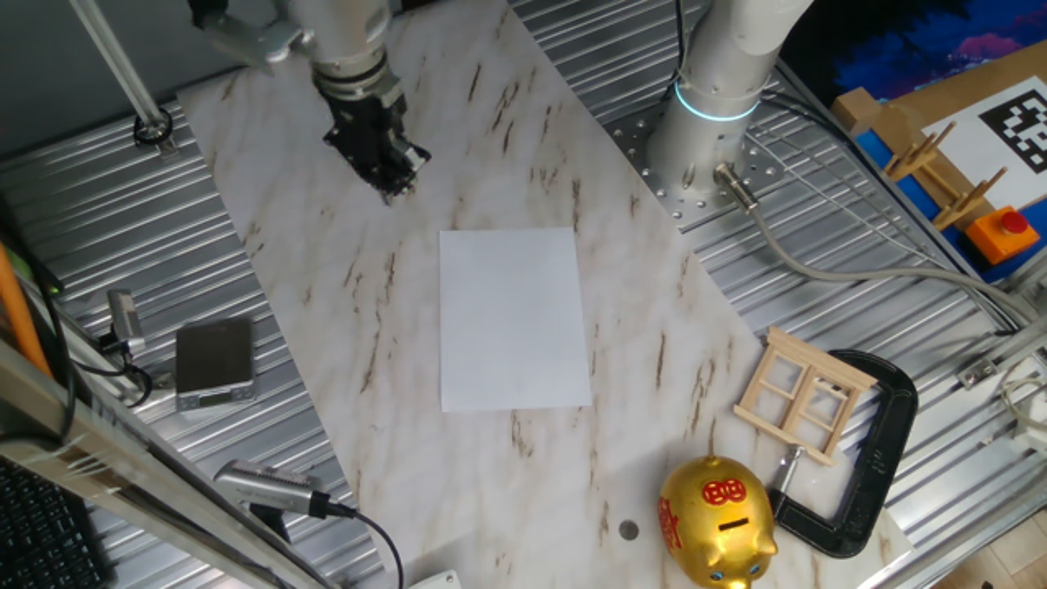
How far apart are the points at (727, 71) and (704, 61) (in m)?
0.034
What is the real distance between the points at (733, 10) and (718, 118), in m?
0.191
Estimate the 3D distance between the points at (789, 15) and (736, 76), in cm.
10.4
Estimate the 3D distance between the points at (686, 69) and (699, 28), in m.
0.066
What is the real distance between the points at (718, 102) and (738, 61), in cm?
7.8
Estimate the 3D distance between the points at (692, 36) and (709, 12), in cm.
5.3
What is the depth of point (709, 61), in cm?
100.1
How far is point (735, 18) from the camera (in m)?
0.918
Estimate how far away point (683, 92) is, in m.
1.082
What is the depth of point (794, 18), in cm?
93.4
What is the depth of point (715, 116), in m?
1.073
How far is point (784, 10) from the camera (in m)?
0.906
